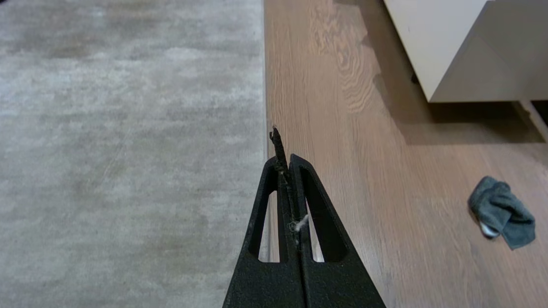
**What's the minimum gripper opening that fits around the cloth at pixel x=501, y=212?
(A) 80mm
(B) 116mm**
(B)

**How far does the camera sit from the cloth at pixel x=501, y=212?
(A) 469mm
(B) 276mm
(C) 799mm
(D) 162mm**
(C)

